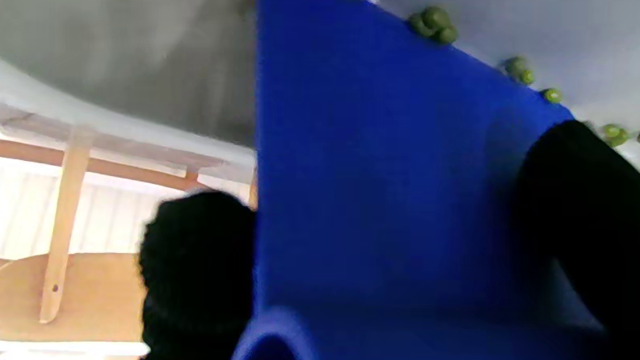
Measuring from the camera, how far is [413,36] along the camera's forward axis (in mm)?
101

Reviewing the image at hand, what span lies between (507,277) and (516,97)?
61 mm

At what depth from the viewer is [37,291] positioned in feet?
0.87

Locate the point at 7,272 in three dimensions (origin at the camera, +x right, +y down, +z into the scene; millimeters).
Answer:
(-173, 52, 263)

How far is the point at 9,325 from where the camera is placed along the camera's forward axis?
0.25 m

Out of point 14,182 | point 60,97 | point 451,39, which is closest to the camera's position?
point 60,97

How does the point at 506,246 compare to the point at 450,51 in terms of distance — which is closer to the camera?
the point at 506,246

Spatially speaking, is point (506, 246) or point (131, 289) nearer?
point (506, 246)

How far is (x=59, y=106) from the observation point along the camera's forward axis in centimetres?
8.8

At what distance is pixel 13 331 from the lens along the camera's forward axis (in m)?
0.25

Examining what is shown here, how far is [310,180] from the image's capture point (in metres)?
0.06

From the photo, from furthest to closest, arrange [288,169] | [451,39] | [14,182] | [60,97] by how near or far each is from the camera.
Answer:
1. [14,182]
2. [451,39]
3. [60,97]
4. [288,169]

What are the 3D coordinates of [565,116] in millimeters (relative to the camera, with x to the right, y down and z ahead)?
(77, -20, 127)

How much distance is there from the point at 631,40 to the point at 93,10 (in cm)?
11.5

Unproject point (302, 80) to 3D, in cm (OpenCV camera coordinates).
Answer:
(-0.2, -1.6, 7.3)

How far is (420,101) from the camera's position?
0.09 metres

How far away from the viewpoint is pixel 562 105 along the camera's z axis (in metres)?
0.13

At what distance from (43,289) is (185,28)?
236 millimetres

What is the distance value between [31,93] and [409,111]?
67mm

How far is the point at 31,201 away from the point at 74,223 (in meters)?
0.03

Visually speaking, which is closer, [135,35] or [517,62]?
[135,35]

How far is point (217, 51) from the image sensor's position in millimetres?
97
